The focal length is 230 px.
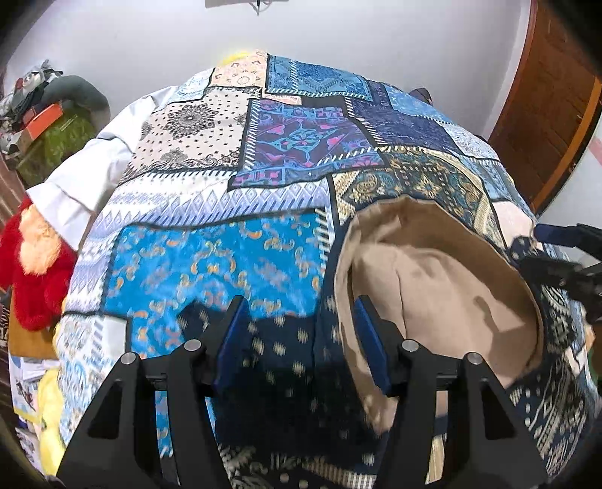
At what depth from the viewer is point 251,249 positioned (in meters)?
0.246

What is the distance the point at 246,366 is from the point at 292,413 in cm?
5.9

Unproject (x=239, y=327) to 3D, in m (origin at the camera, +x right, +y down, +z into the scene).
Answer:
(-0.028, 0.038, 0.097)

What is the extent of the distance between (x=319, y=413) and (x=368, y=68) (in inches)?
62.25

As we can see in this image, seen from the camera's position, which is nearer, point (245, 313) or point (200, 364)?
point (200, 364)

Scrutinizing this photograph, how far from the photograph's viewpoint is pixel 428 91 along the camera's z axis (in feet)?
4.008

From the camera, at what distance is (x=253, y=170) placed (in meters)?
0.310

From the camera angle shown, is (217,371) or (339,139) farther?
(339,139)

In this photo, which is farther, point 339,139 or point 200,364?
point 339,139

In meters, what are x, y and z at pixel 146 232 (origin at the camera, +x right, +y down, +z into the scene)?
(-0.187, -0.012, 0.234)

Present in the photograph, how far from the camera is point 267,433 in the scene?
0.480 feet

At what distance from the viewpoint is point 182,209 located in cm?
26.1

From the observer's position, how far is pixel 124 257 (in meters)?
0.207

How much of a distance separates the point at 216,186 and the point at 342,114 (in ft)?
1.065

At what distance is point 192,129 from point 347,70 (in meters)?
1.212

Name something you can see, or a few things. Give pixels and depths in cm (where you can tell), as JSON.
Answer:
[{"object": "wooden door", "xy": [549, 105]}, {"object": "patchwork bedspread", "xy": [294, 132], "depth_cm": 39.4}, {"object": "white pillow", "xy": [79, 177]}, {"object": "red plush toy", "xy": [34, 271]}]

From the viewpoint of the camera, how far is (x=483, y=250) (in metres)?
0.146

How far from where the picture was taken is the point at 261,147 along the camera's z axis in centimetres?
34.9
